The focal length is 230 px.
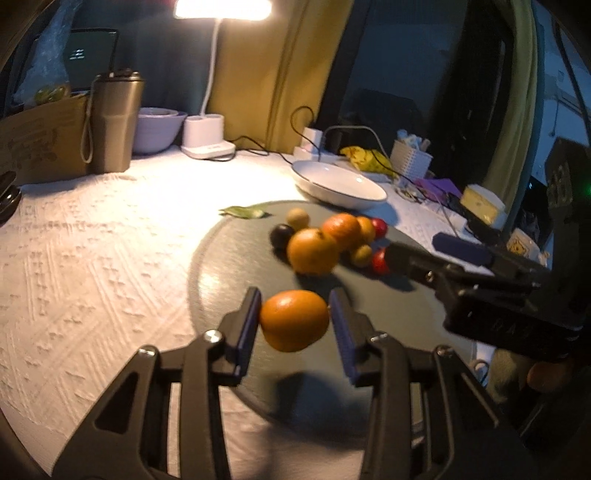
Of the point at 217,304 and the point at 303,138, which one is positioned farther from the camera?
the point at 303,138

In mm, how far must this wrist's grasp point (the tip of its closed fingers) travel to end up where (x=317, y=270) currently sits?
58

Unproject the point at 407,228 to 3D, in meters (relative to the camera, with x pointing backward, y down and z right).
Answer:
(-0.354, -0.018, 0.196)

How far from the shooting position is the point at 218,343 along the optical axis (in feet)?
0.232

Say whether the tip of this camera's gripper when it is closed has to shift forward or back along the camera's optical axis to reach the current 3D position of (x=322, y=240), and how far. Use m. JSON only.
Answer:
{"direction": "forward", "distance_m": 0.047}

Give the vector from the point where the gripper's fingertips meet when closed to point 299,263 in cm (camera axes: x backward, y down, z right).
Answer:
(-5.2, -1.5, 0.5)

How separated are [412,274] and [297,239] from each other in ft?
0.309

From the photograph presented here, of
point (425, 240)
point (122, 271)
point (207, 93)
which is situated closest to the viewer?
point (122, 271)

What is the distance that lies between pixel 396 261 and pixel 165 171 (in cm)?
34.4

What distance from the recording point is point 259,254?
209 mm

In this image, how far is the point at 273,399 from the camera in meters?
0.107

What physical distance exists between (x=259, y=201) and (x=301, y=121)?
0.321 m

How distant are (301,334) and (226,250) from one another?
12.5 centimetres

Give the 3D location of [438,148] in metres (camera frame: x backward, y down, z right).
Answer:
(-0.942, -0.475, 0.759)

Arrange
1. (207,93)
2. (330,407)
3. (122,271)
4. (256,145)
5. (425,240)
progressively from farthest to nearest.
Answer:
(256,145)
(207,93)
(425,240)
(122,271)
(330,407)

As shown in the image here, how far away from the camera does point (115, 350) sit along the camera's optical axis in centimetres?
9.6

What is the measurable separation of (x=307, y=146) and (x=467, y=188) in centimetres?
43.5

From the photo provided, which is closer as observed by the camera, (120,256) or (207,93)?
(120,256)

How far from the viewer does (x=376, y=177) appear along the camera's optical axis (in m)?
0.532

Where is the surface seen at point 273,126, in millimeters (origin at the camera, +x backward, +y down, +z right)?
(-504, -273, -49)

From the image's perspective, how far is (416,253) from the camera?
12.3 cm

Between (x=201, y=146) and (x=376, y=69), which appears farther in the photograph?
(x=376, y=69)

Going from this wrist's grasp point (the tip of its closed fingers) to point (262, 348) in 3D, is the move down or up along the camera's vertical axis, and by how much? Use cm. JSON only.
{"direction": "down", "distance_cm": 3.6}

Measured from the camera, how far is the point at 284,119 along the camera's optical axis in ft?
1.628

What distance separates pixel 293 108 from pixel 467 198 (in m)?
0.495

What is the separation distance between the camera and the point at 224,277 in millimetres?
175

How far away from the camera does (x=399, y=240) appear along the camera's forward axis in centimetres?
30.4
